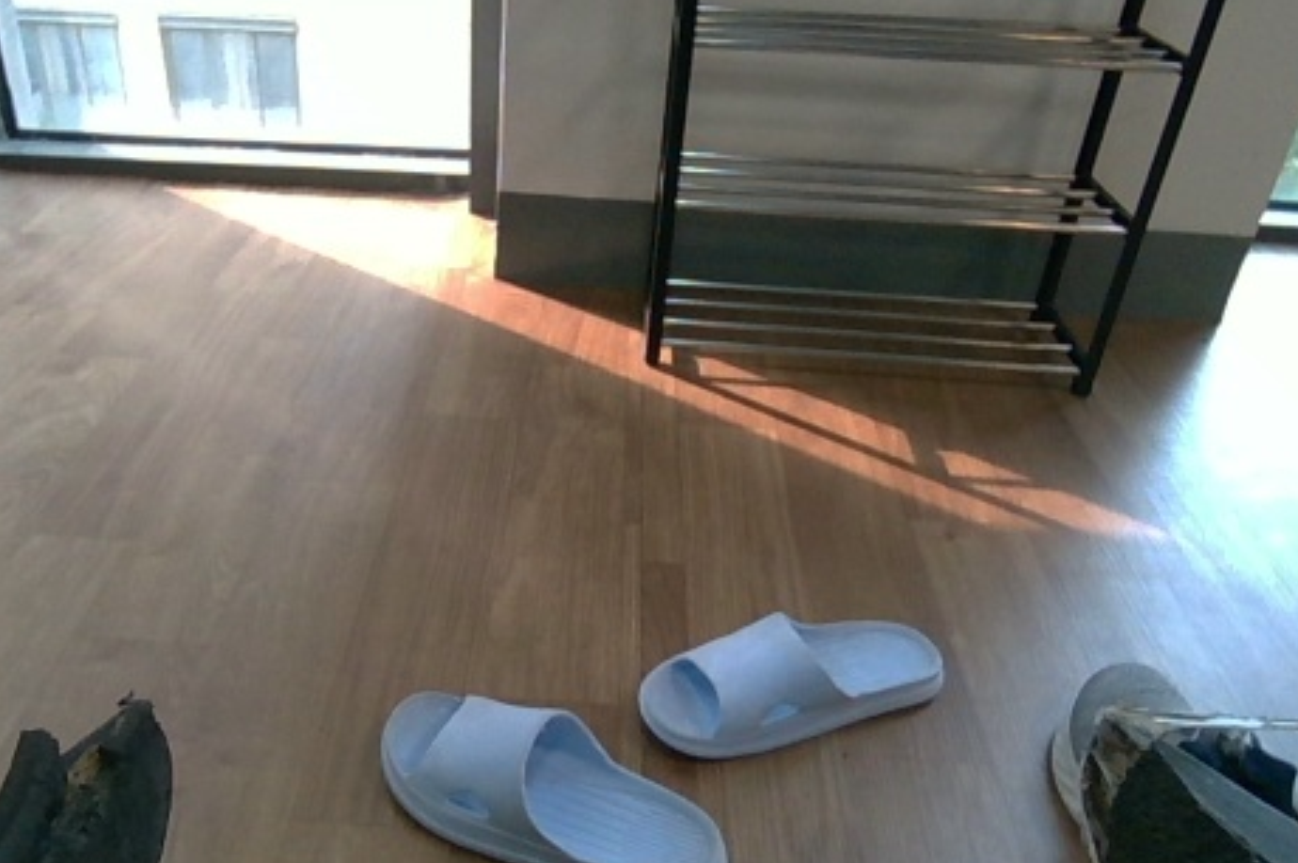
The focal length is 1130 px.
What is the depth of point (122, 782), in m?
0.089
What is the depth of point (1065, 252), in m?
1.414
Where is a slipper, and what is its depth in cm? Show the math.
Position in the image: (512, 785)
Edge pixels: (386, 734), (726, 855)
Size in the image = √((726 - 386)² + (855 - 734)²) = 361 px
Actual size ≈ 24.3 cm
Distance from the camera = focal length × actual size / size in the image = 1130 × 24.3 / 361 = 76.1 cm
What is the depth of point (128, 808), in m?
0.089
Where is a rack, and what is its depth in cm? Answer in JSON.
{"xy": [1034, 193], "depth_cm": 139.2}
